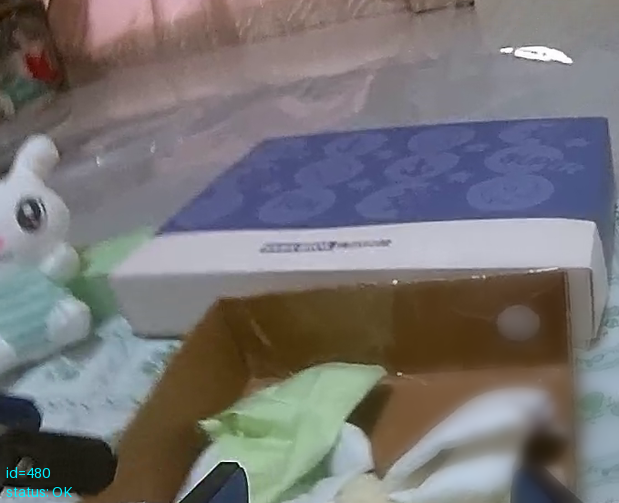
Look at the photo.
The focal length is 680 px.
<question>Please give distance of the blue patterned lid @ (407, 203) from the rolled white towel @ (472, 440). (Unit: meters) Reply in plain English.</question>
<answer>The distance separating the blue patterned lid @ (407, 203) and the rolled white towel @ (472, 440) is roughly 0.267 m.</answer>
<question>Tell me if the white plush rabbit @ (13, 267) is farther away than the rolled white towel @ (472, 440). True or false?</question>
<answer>True.</answer>
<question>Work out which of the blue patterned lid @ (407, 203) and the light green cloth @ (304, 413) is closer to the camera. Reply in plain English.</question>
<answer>Depth-wise, of the blue patterned lid @ (407, 203) and the light green cloth @ (304, 413), the nearer is the light green cloth.</answer>
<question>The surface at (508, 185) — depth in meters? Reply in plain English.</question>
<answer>The surface at (508, 185) has a depth from the camera of 0.473 m.</answer>
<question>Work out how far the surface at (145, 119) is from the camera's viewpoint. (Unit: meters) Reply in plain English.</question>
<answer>The camera is separated from the surface at (145, 119) by 1.250 m.</answer>
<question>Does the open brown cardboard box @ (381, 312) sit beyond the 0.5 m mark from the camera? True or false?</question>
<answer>False.</answer>
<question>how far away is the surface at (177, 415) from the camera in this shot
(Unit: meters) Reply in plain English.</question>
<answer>The surface at (177, 415) sits 0.364 m from the camera.</answer>
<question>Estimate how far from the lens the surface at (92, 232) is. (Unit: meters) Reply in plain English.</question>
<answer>The distance between the lens and the surface at (92, 232) is 0.781 m.</answer>
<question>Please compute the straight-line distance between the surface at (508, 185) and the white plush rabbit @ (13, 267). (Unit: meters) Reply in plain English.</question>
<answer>A straight line from the surface at (508, 185) to the white plush rabbit @ (13, 267) would be 0.392 m long.</answer>
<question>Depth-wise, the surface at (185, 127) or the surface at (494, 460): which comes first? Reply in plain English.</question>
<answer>Of the surface at (185, 127) and the surface at (494, 460), the camera is closer to the surface at (494, 460).</answer>
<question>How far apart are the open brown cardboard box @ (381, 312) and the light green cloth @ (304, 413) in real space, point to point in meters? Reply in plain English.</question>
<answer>The open brown cardboard box @ (381, 312) and the light green cloth @ (304, 413) are 0.082 m apart.</answer>
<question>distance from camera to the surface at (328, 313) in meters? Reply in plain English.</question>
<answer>The camera is separated from the surface at (328, 313) by 0.405 m.</answer>
